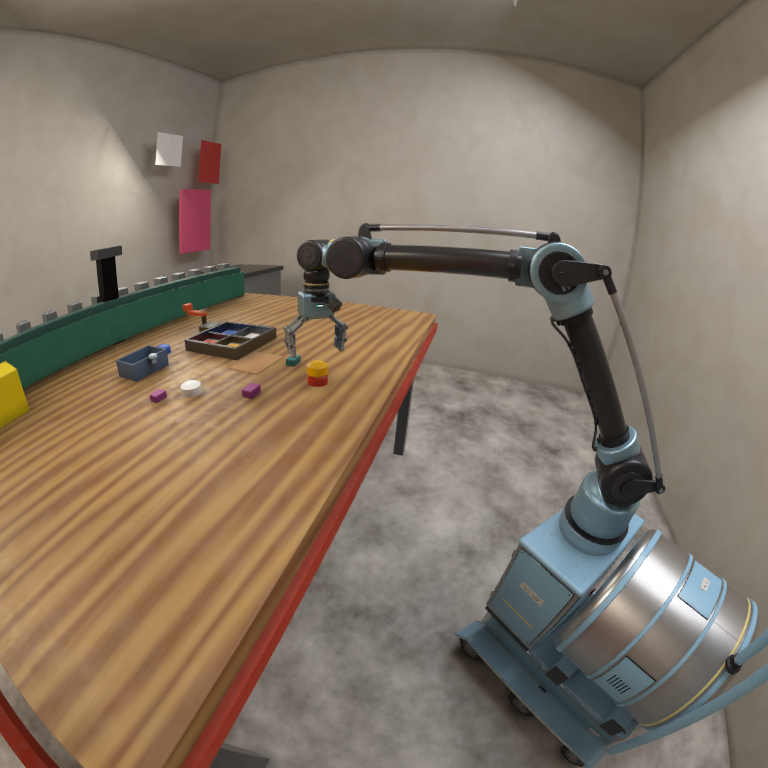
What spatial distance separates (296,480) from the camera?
55.8 cm

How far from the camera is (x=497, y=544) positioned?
1422 millimetres

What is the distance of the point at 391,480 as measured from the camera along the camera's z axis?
181.2 cm

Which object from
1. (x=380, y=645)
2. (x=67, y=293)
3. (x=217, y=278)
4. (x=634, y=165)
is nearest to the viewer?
(x=380, y=645)

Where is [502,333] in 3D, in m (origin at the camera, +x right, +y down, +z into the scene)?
(1.117, -0.476, 3.068)

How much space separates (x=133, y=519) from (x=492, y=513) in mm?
1597

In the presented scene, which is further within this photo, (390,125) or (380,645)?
(390,125)

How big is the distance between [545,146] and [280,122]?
2607mm

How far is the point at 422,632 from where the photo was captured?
1.021 metres

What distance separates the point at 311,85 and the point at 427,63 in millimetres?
1178

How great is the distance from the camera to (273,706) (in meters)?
0.701

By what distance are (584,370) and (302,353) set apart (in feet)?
2.721

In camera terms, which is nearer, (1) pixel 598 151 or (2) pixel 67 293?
(2) pixel 67 293

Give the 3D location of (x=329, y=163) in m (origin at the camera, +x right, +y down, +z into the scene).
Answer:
(-0.528, -2.135, 2.808)

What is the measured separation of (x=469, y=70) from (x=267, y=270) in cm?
265.8

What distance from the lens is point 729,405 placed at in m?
1.103

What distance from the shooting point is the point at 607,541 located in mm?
656

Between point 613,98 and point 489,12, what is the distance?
4.564 ft

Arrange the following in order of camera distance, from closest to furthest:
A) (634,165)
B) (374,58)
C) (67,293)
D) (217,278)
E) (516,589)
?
(516,589), (217,278), (67,293), (634,165), (374,58)

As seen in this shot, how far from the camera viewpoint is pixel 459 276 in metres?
2.966

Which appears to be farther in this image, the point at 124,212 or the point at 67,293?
the point at 124,212

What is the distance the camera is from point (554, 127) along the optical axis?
2.144 m

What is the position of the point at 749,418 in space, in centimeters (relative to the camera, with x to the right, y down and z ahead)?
(171.7, 16.2, 93.5)
